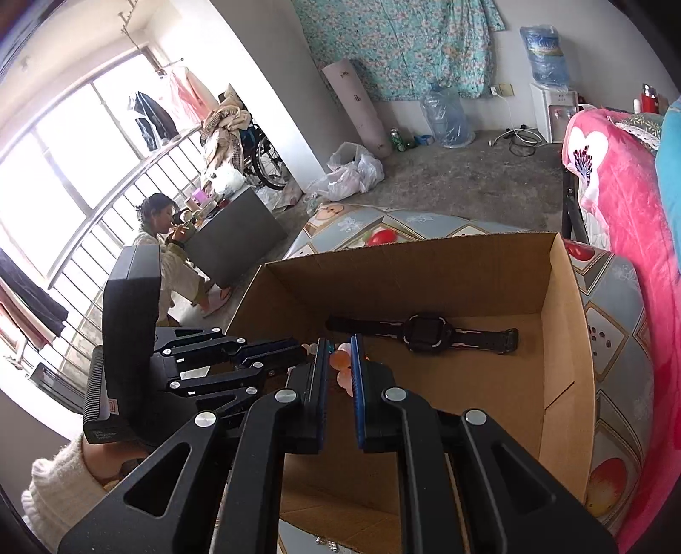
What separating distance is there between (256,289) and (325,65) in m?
2.04

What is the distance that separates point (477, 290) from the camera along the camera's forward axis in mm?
218

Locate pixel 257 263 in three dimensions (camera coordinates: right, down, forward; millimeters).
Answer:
(-509, -126, 1610)

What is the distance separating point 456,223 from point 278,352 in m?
0.31

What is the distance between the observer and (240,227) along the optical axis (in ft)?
4.79

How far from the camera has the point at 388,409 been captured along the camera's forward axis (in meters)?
0.07

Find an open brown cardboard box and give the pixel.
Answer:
[566,375]

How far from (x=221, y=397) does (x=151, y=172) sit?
2.72 meters

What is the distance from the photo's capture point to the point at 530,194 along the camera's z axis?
2.987 feet

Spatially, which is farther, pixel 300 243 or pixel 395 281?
pixel 300 243

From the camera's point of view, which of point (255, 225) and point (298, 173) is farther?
point (298, 173)

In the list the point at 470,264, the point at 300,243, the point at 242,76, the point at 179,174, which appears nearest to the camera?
the point at 470,264

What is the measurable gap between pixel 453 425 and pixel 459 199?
4.142 ft

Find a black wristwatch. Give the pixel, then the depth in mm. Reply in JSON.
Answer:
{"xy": [426, 330], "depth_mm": 255}

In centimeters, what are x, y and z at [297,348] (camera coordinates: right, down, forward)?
(-3.1, 5.1, 20.1)

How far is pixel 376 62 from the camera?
4.375 feet

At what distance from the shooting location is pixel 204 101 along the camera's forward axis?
1742 millimetres

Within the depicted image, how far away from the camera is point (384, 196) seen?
1427mm

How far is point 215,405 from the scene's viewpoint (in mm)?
128
